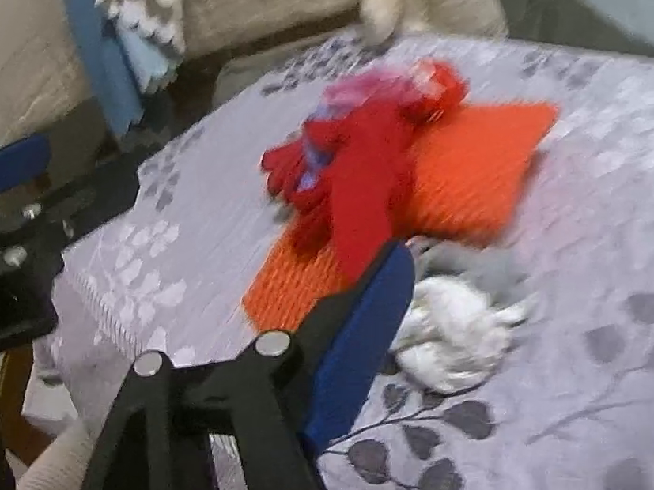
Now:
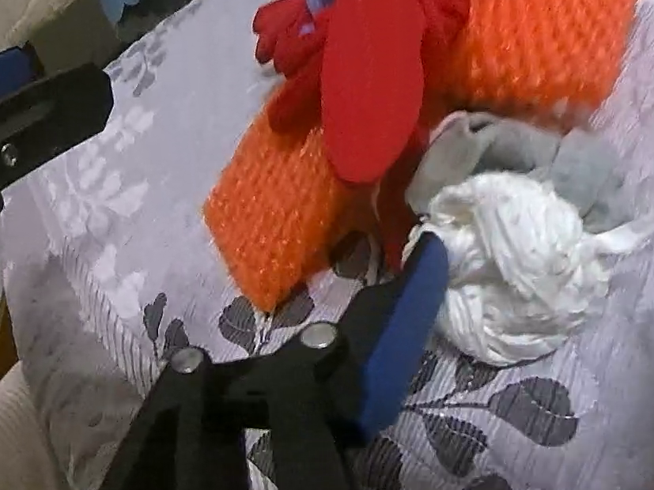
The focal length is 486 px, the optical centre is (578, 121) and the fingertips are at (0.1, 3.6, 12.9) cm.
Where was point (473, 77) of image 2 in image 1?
[421, 216]
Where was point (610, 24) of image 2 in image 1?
[508, 175]
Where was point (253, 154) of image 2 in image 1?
[279, 266]
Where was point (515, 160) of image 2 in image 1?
[449, 268]
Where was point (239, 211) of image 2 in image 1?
[271, 304]
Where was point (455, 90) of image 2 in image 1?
[410, 225]
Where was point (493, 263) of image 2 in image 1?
[439, 328]
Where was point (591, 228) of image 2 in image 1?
[497, 307]
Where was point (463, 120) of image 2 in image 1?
[416, 245]
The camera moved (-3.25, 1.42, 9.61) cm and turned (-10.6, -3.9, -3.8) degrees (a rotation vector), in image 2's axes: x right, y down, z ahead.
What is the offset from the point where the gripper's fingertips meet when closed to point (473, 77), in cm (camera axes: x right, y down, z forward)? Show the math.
Match in image 1: (421, 216)
Lens distortion: too large to triangulate
Estimated depth ≈ 16.4 cm
Right of the camera = (x - centre x) * depth / focal length = (473 - 578) * 16.4 / 486 = -3.5 cm
Down from the camera = (y - centre y) * depth / focal length = (77 - 121) * 16.4 / 486 = -1.5 cm
Offset = (right, down, depth) - fingertips = (-3.5, -1.5, 16.4) - (0.1, 3.6, 12.9) = (-3.6, -5.1, 3.5) cm
Would the fingertips close on that exact spot? no
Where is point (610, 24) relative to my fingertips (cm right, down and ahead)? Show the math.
Match in image 1: (508, 175)
Lens distortion: small
Without the rotation = (508, 175) rotated by (10.6, 3.9, 3.8) degrees = (541, 81)
Shift in x = 541 - 610 = -69 px
Pixels from centre = 541 - 578 = -37 px
Depth = (focal length * move right - pixels from centre * move ahead) / shift = (486 * (-3.25) - (-37) * 9.61) / (-69) = (-1579.5 - (-355.57)) / (-69) = -1223.93 / (-69) = 17.7 cm
Right of the camera = (x - centre x) * depth / focal length = (610 - 578) * 17.7 / 486 = 1.2 cm
Down from the camera = (y - centre y) * depth / focal length = (24 - 121) * 17.7 / 486 = -3.5 cm
Offset = (right, down, depth) - fingertips = (1.2, -3.5, 17.7) - (0.1, 3.6, 12.9) = (1.1, -7.1, 4.8) cm
Would the fingertips close on that exact spot? no
